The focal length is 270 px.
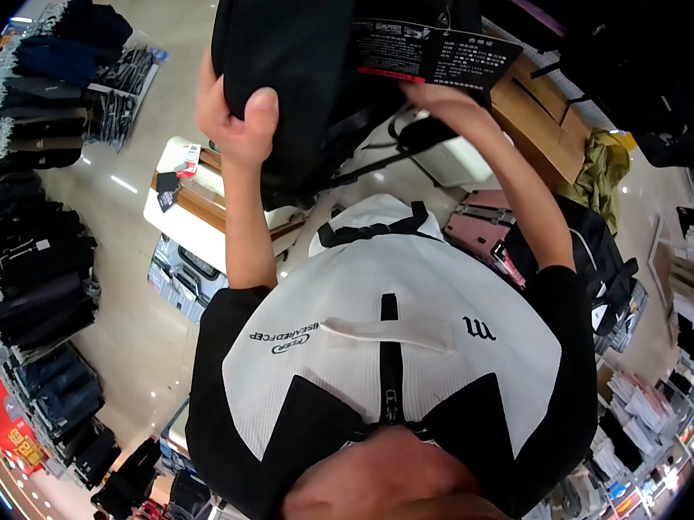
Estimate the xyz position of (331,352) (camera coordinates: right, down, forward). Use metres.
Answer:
(-0.013, 0.076, 0.212)

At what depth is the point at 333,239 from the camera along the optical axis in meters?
0.431

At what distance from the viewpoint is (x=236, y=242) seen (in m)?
0.297

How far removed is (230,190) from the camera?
244 millimetres

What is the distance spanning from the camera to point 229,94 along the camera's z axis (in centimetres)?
13.3

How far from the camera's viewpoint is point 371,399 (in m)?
0.167

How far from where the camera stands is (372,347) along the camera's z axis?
206 millimetres

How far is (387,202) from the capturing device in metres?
0.621

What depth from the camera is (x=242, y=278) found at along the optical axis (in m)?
0.337

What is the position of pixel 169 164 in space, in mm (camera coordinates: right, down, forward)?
(-575, -315, 686)

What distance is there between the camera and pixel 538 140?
2.584 feet

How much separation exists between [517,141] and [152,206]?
4.602ft

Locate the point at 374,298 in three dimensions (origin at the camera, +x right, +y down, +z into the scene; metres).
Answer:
(0.028, 0.039, 0.272)

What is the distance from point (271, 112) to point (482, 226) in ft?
3.416
